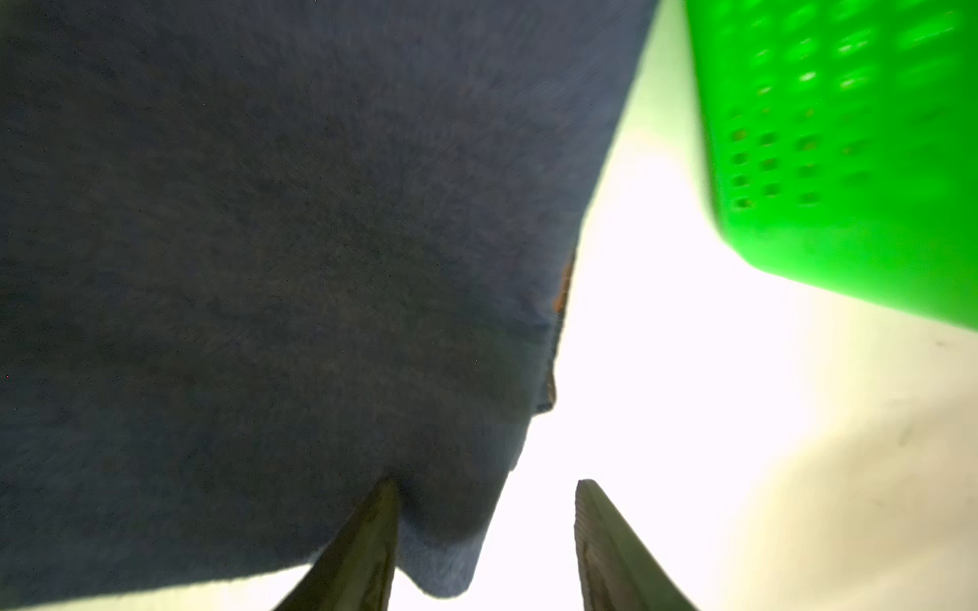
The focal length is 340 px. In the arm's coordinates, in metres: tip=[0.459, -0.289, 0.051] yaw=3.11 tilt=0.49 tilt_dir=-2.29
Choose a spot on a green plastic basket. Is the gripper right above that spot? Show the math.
Green plastic basket: at (840, 119)
Spot straight below the gripper: (474, 480)
Offset right in the picture: about 0.091 m
Offset up in the picture: about 0.096 m
Picture right, in the arm's axes = (cos(yaw), sin(yaw)) = (cos(3.11), sin(3.11)) = (-1.000, 0.032)
Picture up, in the arm's axes = (-sin(yaw), cos(yaw)) = (-0.032, -1.000)
Move = offset right * picture right + offset up * picture up = 0.091 * (-1.000, 0.032) + 0.096 * (-0.032, -1.000) = (-0.094, -0.093) m
Goal = tip + move = (0.459, -0.289) + (-0.094, -0.093) = (0.365, -0.382) m
Distance to move = sqrt((-0.094)^2 + (-0.093)^2) = 0.132 m
Lined up (within 0.02 m)? 0.132 >= 0.02, so no
